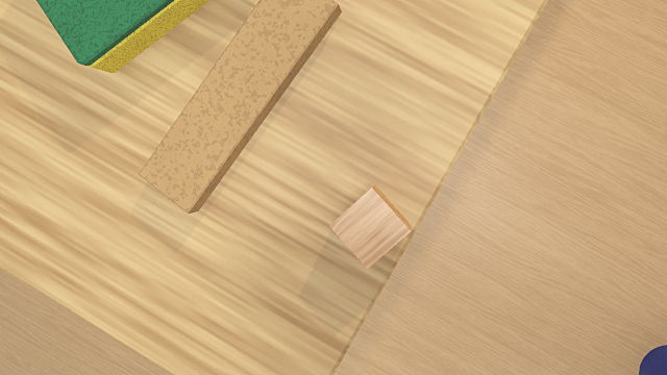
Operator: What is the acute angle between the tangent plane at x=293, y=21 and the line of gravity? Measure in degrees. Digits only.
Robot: 90
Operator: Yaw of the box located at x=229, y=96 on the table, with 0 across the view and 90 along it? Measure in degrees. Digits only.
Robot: 53
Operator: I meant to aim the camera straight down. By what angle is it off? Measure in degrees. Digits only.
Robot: 8
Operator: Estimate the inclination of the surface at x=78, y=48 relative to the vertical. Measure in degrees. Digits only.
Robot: 90
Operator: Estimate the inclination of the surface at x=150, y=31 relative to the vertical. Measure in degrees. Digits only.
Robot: 0
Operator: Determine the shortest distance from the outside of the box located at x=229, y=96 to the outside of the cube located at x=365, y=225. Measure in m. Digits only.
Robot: 0.057
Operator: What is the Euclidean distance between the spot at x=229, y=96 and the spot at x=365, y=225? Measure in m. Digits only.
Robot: 0.087
